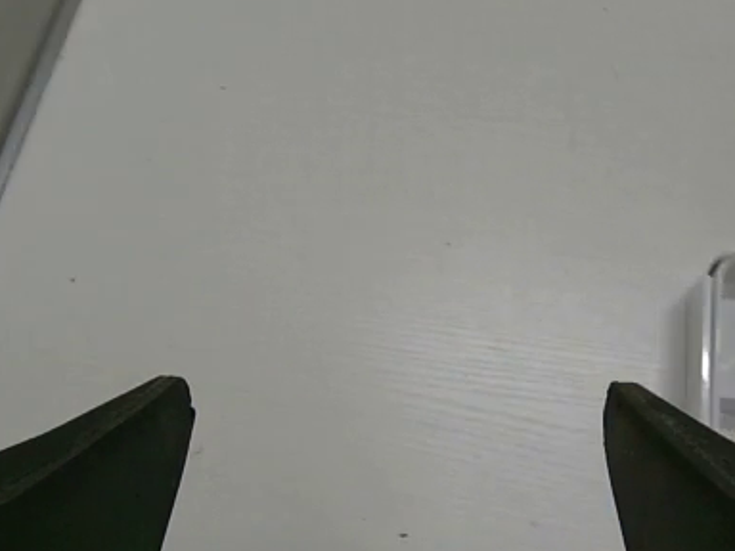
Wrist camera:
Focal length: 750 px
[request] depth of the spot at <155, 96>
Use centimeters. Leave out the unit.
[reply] 54.2
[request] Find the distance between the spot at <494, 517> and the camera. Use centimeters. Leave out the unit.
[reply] 40.8
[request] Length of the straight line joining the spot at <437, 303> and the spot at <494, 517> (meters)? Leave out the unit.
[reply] 0.131
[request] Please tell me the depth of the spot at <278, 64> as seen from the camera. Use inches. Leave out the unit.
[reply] 21.3
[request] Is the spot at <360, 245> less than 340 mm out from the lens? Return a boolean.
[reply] False
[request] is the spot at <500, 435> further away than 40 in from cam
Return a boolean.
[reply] False
